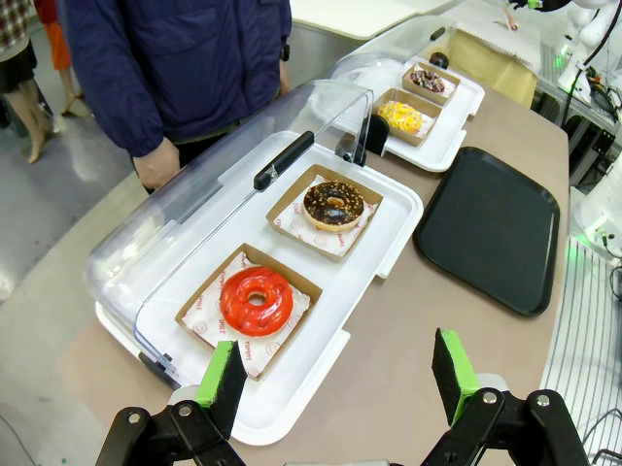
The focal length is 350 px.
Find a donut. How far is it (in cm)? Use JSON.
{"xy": [251, 319], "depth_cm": 40.5}
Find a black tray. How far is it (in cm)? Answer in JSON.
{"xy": [489, 225], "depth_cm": 58.5}
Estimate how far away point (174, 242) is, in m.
0.31
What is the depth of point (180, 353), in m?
0.40
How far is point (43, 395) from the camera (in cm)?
102.9
